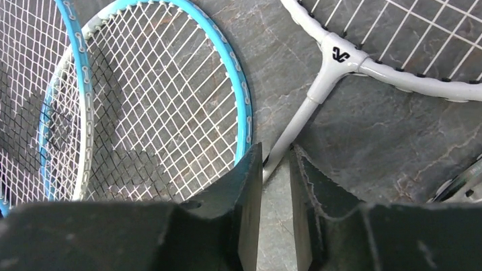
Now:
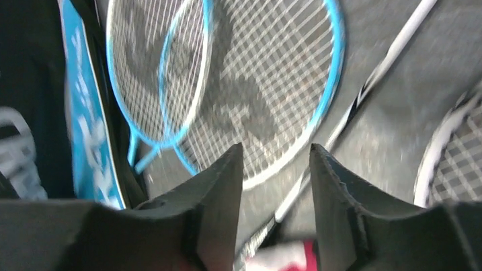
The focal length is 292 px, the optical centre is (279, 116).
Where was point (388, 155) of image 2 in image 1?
hidden
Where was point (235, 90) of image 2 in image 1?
[132, 162]
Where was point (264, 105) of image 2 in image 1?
[167, 180]
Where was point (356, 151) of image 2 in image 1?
[280, 231]
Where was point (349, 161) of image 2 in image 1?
[274, 243]
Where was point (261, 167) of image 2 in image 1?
hidden
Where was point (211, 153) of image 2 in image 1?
hidden
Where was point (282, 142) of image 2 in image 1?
hidden
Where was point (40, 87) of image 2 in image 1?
out of view
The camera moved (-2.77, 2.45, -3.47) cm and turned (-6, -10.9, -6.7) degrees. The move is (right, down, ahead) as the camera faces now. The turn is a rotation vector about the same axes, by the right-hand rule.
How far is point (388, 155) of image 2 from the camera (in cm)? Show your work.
Same point in image 1: hidden, so can't triangulate
Estimated depth: about 18.5 cm
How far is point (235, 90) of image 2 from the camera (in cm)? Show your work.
Same point in image 1: (132, 162)
Lens distortion: small
Corrected for the turn = (132, 162) rotated by (6, 10.9, 6.7) degrees = (195, 116)
Shift in x = 195 - 235 = -40 px
Pixels from centre = 195 - 279 = -84 px
Depth = (focal length * move right - pixels from centre * move ahead) / shift = (292 * (-2.77) - (-84) * (-3.47)) / (-40) = (-808.84 - 291.48) / (-40) = -1100.32 / (-40) = 27.5 cm
